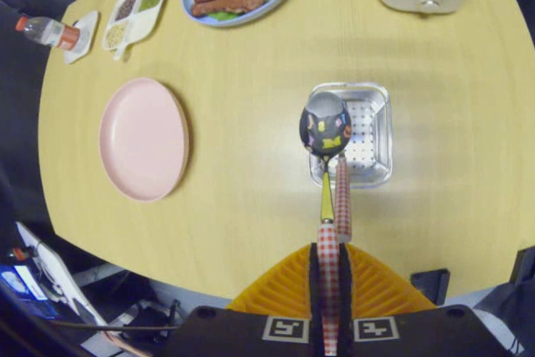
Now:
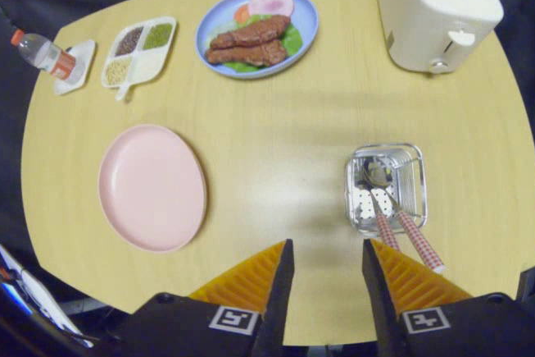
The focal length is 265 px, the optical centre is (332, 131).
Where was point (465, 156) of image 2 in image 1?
[461, 105]
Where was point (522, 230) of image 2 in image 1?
[523, 198]
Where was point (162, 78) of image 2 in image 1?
[154, 35]
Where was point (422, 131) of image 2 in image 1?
[412, 75]
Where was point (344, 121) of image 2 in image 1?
[325, 63]
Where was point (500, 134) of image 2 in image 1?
[505, 85]
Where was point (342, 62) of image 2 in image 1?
[327, 4]
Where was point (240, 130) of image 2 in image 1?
[222, 76]
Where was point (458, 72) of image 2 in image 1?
[457, 14]
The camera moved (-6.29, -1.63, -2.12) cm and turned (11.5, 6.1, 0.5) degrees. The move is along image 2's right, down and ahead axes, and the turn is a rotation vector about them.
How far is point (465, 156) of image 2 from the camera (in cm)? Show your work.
In image 1: (461, 105)
Lens distortion: too large to triangulate
Depth by eye ≈ 35.0 cm
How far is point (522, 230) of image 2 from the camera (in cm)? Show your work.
In image 1: (523, 198)
Lens distortion: too large to triangulate
Depth by eye ≈ 31.0 cm
